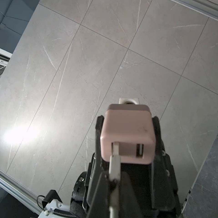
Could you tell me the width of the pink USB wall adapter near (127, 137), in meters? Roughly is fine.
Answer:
0.04
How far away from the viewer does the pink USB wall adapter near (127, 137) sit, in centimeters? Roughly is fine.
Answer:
11
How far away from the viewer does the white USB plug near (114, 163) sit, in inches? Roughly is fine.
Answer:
4
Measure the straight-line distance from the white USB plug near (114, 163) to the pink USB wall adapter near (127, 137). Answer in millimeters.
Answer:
22
